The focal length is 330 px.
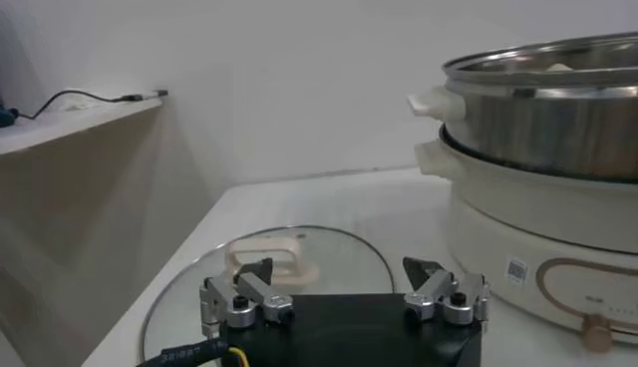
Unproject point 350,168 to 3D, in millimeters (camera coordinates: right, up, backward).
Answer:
(60, 39, -692)

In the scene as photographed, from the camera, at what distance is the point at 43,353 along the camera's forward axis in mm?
955

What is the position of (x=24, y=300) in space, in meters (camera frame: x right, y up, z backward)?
(-0.811, -0.310, -0.884)

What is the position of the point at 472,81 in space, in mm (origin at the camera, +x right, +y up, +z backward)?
(126, 88, -274)

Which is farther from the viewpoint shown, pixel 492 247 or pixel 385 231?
pixel 385 231

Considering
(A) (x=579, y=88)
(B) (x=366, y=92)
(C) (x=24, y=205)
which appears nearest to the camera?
(A) (x=579, y=88)

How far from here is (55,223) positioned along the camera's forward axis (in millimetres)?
784

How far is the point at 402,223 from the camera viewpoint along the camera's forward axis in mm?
482

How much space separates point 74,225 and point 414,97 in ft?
2.77

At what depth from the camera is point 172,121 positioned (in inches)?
26.79

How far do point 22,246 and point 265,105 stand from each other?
73.1cm

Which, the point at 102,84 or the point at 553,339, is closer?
the point at 553,339

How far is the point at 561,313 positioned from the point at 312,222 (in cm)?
33.4

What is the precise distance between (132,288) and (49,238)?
0.23 metres

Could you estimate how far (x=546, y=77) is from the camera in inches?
8.61

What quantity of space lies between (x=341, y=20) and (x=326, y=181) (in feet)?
0.99

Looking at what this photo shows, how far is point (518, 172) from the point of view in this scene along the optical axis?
253 millimetres

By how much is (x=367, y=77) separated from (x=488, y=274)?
430 mm

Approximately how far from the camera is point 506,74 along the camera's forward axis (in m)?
0.24

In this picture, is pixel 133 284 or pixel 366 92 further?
pixel 133 284

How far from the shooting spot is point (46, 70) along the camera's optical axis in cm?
66.1

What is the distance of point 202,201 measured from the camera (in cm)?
74.4

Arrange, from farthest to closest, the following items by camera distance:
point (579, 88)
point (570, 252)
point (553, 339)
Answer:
point (553, 339)
point (570, 252)
point (579, 88)
